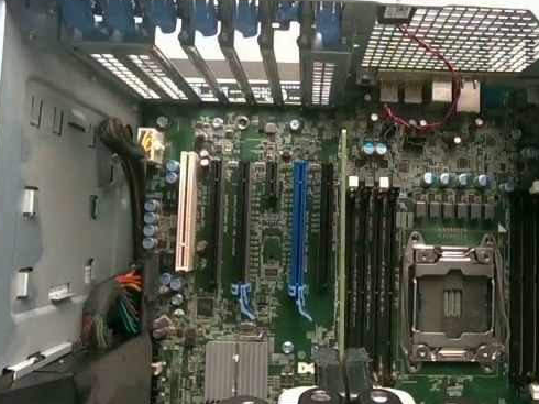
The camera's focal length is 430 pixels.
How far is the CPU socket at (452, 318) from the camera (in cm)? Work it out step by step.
Real size: about 8.3 cm
Opposite edges: (452, 247), (452, 361)
Size in pixels = 361 - 247 = 114 px
Distance = focal length * real size / size in pixels = 430 * 8.3 / 114 = 31.3 cm
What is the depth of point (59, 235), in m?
0.23
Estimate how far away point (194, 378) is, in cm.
31.5
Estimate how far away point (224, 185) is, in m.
0.33
